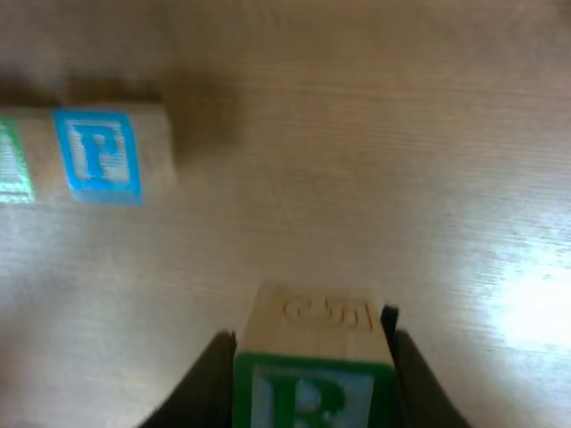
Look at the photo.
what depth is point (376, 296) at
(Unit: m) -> approximately 0.185 m
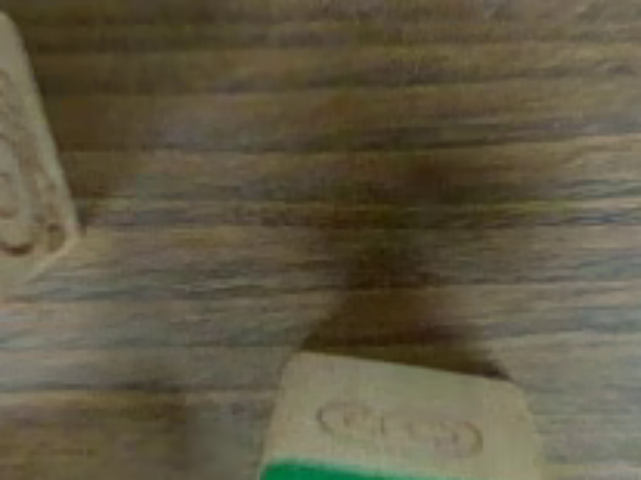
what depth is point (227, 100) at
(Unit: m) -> approximately 0.125 m
